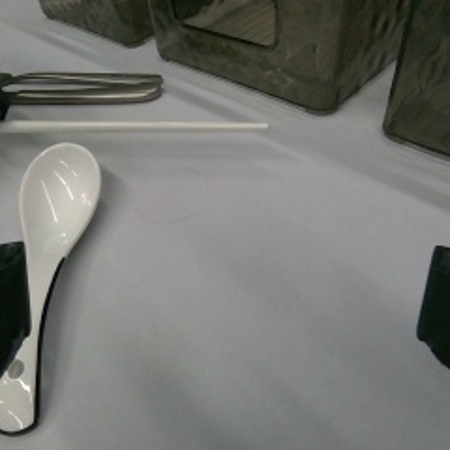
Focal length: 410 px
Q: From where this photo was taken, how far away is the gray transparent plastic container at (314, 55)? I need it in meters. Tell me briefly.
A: Maybe 0.209 m.
